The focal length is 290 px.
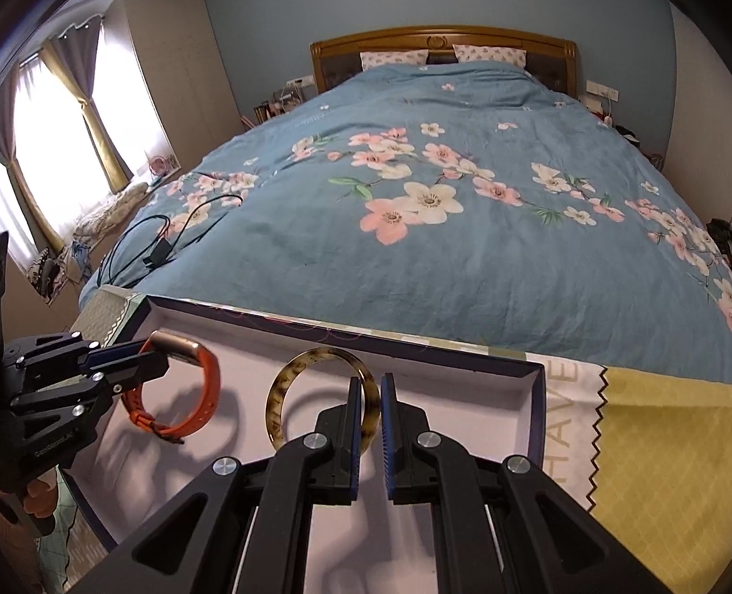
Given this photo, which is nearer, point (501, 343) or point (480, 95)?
point (501, 343)

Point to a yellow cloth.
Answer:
(665,450)

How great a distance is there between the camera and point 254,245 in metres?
0.38

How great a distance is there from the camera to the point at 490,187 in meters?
0.42

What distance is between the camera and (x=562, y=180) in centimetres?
47.2

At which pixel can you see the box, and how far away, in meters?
[462,389], 0.140 meters

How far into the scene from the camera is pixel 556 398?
0.13 m

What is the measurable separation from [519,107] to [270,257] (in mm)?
1252

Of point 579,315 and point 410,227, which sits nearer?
point 579,315

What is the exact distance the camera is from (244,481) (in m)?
0.06

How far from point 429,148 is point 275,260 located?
1.299 ft

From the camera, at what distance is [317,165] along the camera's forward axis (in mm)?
477

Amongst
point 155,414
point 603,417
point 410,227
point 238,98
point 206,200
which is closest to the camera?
point 603,417

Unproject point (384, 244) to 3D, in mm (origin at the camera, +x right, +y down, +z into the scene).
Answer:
(21, -61, 334)

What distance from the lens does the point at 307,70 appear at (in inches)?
68.81

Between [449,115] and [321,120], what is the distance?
1.243ft

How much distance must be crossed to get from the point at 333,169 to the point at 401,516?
471 millimetres

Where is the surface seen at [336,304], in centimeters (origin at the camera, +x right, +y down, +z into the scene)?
(-3.5, 0.9, 33.9)

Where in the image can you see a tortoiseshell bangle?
(284, 389)

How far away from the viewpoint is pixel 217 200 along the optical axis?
26.21 inches
